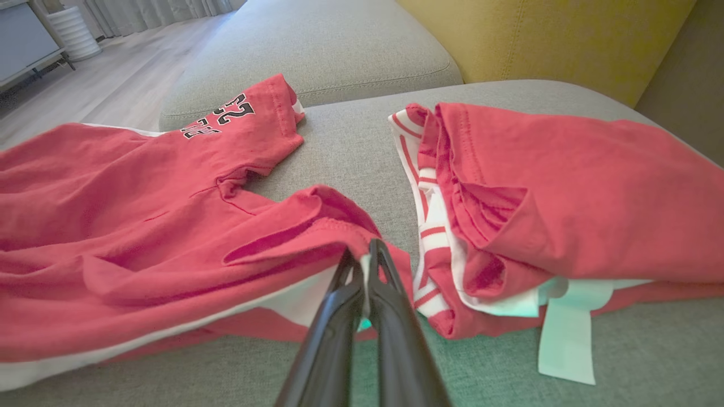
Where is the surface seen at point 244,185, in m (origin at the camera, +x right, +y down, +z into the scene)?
(-0.091, -0.031, 0.213)

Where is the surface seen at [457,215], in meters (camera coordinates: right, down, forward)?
(0.049, -0.005, 0.145)

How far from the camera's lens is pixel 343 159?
0.229m

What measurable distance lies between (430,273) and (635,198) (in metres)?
0.110

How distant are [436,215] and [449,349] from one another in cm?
6.9

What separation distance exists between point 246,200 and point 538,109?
0.947 feet

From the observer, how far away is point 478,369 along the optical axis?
12.3 cm

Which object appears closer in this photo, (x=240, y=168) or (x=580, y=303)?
(x=580, y=303)

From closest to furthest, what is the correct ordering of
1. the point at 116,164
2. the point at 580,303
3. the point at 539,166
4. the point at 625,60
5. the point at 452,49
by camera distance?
1. the point at 580,303
2. the point at 539,166
3. the point at 116,164
4. the point at 625,60
5. the point at 452,49

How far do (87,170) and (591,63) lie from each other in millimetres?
654

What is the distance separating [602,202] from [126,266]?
0.257m

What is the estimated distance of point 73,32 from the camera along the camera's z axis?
6.947 ft

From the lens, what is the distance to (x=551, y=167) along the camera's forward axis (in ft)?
0.505

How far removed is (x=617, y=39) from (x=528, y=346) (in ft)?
1.736

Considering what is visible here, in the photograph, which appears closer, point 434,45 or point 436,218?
point 436,218

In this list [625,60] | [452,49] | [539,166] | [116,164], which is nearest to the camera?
[539,166]

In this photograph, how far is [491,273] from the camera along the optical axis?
0.127 metres

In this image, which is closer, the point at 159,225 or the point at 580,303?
the point at 580,303

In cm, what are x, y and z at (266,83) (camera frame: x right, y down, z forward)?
(-8.9, -13.1, 25.6)

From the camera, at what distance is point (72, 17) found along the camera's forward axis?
2.080 meters

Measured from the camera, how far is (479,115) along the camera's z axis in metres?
0.175

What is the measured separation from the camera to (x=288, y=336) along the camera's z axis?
0.131 m

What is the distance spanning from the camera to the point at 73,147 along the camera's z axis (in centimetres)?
22.7
